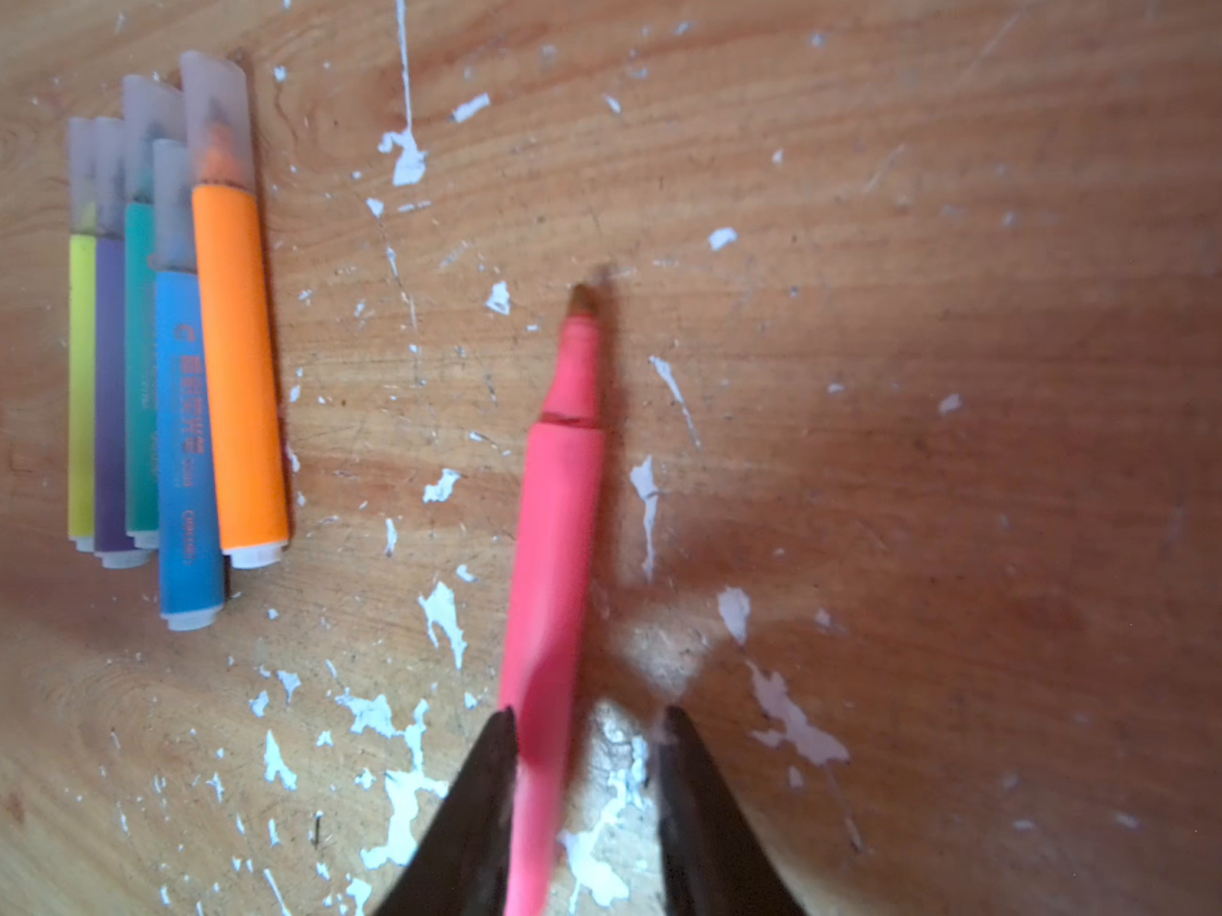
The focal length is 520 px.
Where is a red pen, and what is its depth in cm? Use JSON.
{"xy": [566, 438], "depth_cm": 9.7}
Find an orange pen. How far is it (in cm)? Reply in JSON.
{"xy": [218, 115], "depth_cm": 14.5}
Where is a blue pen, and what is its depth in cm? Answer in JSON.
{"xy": [192, 565], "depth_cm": 15.1}
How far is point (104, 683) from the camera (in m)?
0.193
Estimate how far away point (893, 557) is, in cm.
8.7
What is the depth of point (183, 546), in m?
0.150
